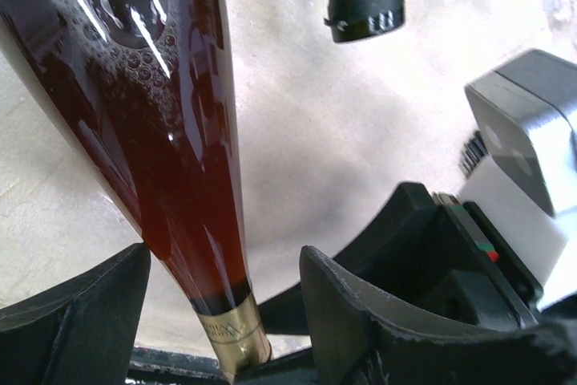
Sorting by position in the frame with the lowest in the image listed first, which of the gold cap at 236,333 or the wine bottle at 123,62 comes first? the gold cap
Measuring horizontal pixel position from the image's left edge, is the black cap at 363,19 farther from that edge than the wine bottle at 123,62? yes
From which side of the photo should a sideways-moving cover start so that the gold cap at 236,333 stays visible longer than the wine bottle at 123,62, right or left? left
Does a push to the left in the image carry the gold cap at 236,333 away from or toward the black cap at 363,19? away from
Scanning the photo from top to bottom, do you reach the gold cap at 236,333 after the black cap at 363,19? yes
